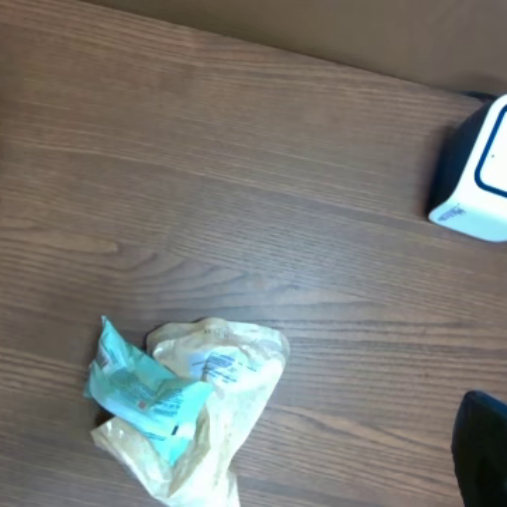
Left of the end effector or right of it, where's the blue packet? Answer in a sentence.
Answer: Measured against the claw, the blue packet lies left.
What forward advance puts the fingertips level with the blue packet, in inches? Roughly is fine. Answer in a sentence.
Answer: The approach-axis offset between the TCP and the blue packet is 9 in.
